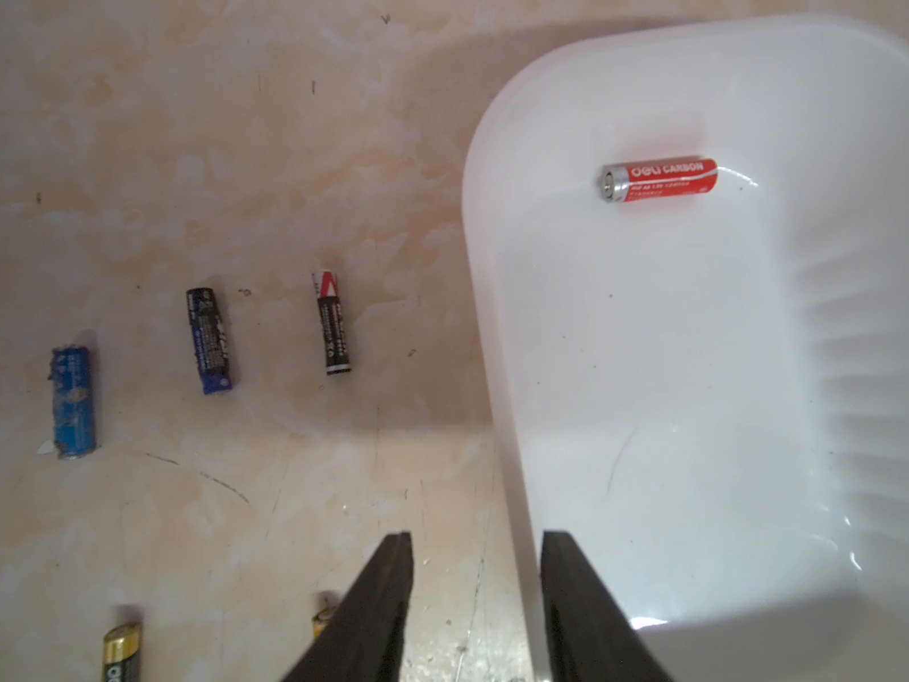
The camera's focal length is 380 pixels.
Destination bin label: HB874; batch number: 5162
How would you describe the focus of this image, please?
Slightly soft, with blurry gripper fingers.
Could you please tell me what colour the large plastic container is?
The large plastic container is white.
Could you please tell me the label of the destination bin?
The destination bin label is HB874.
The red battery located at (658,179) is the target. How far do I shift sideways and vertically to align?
right by 0.080 m / up by 0.070 m
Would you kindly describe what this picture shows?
A dark two-fingered gripper is above a marbled beige surface with several batteries scattered on it, beside a white plastic container holding one red and silver battery.
